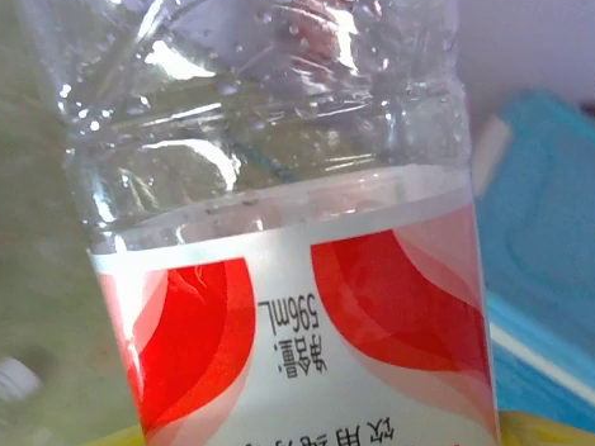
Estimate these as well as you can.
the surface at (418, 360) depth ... 0.064 metres
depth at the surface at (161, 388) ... 0.066 metres
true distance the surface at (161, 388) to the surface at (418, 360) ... 0.034 metres
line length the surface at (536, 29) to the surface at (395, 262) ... 0.451 metres
